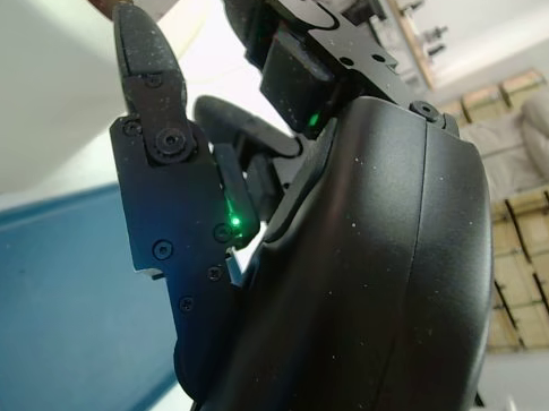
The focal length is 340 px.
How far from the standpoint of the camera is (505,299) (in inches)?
105.34

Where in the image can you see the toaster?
[0,58]

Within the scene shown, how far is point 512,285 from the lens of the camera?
261.5cm

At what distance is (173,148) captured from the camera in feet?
0.246

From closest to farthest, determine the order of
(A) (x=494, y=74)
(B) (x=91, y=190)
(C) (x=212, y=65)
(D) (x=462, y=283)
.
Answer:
(D) (x=462, y=283), (B) (x=91, y=190), (C) (x=212, y=65), (A) (x=494, y=74)

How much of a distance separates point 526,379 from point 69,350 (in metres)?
3.539

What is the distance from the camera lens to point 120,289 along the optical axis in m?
0.253

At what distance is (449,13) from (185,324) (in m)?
3.148

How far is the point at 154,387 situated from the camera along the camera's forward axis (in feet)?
0.837

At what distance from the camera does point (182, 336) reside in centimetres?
6.9

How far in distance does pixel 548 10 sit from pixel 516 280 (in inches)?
72.50

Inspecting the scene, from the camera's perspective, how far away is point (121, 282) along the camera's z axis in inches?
10.04

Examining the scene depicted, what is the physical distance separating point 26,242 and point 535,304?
3162 millimetres

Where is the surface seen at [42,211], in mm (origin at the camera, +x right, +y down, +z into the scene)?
(-159, 4, 222)

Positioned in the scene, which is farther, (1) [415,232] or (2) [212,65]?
(2) [212,65]

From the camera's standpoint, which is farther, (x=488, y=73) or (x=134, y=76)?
(x=488, y=73)

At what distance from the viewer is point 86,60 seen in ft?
0.403

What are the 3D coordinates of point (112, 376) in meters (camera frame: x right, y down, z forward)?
(-0.110, 0.116, 0.234)
